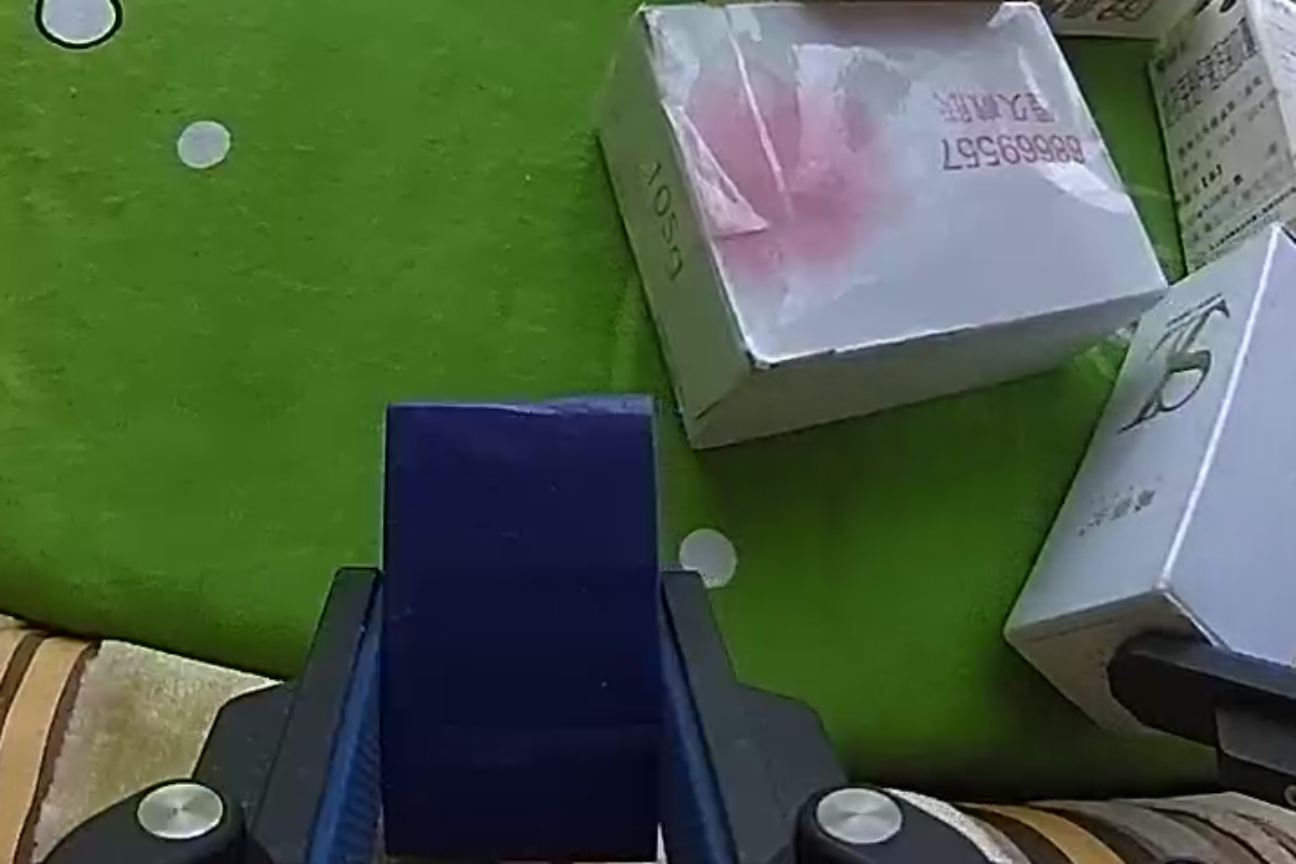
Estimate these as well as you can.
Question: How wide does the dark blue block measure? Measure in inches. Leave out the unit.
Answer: 1.1

